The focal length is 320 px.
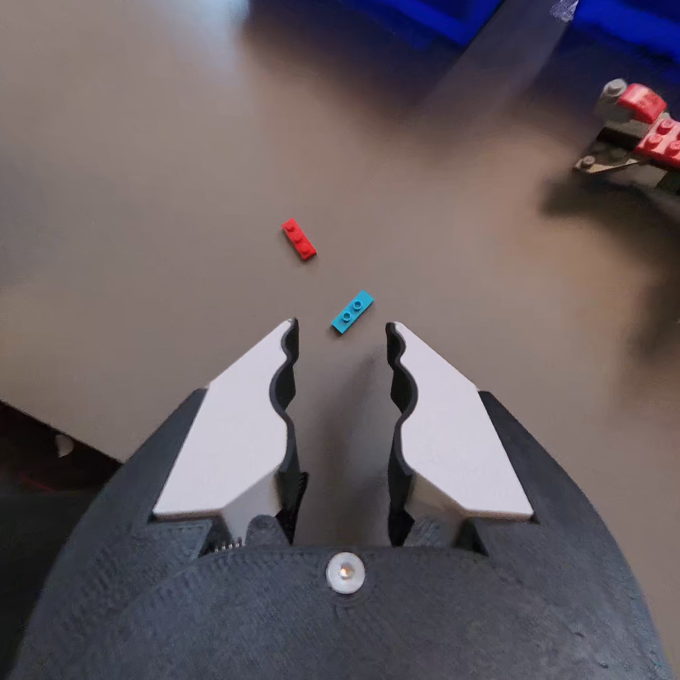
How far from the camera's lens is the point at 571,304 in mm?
155

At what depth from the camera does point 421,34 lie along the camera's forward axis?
192 mm

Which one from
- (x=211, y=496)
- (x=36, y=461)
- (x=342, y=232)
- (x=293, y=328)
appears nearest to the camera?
(x=211, y=496)

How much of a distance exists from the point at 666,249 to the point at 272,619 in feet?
0.705

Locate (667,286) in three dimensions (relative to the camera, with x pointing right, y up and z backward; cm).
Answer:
(15.5, 2.5, -15.0)

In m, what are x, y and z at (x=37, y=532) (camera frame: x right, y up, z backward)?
(-0.157, -0.100, -0.166)

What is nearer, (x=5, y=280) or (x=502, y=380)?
(x=502, y=380)

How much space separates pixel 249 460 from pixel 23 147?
0.925ft

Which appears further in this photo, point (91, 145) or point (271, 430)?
point (91, 145)

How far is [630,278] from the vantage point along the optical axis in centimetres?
15.3

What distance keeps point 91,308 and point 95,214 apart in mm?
59

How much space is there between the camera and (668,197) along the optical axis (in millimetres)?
145

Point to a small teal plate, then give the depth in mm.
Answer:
(352, 311), 166 mm

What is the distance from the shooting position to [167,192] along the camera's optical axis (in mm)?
199

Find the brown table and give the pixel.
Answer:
[130, 177]

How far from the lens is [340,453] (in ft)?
0.520

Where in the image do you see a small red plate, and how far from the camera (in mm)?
(299, 238), 176 mm

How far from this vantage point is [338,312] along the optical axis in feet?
0.561

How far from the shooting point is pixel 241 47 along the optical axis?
0.684 feet

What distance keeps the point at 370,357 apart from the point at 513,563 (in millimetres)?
116
